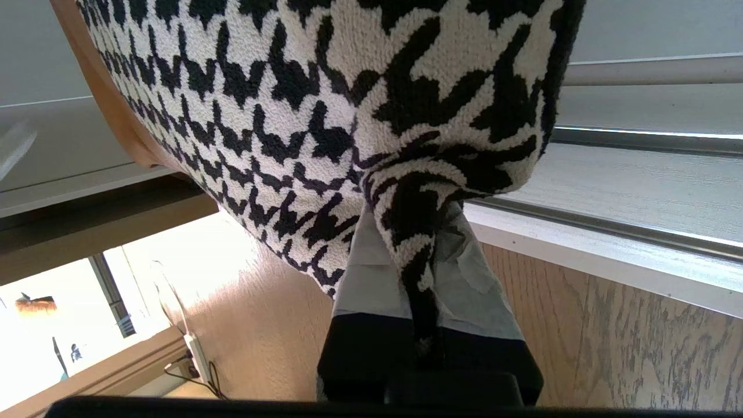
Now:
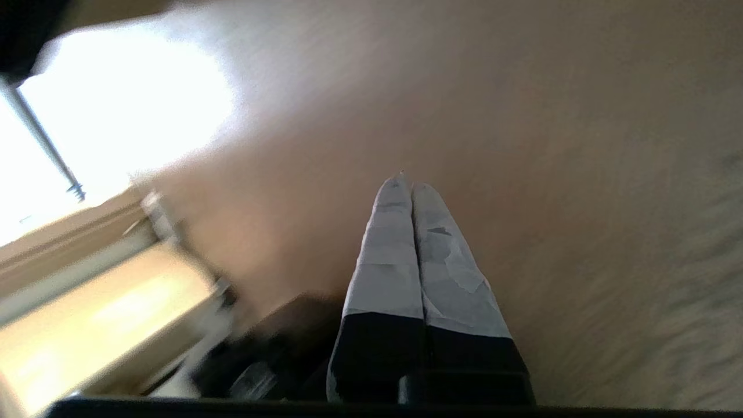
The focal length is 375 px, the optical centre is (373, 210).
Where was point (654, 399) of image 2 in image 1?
out of view
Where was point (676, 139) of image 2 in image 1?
[533, 345]
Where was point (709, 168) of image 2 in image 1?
[556, 366]
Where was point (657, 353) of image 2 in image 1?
out of view
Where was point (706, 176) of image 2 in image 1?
[557, 371]
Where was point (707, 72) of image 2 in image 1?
[532, 309]
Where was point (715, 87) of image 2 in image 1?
[539, 318]
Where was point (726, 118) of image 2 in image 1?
[552, 336]
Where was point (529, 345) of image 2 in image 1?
out of view
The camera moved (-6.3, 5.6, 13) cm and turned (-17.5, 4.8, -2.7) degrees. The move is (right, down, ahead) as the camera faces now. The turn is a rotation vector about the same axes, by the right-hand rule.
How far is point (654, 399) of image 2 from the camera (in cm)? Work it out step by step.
Match in image 1: out of view, so can't triangulate
Estimated depth: about 29.5 cm
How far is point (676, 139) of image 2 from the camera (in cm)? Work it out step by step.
Match in image 1: (533, 345)
Lens distortion: small
With the camera's turn undone = (533, 345) rotated by (17.5, -4.8, 2.7) degrees = (485, 229)
Shift in x = 485 - 676 = -191 px
Pixels from centre = 485 - 373 = 112 px
Depth = (focal length * move right - pixels from centre * move ahead) / shift = (375 * (-6.3) - 112 * 13) / (-191) = (-2362.5 - 1456) / (-191) = -3818.5 / (-191) = 20.0 cm
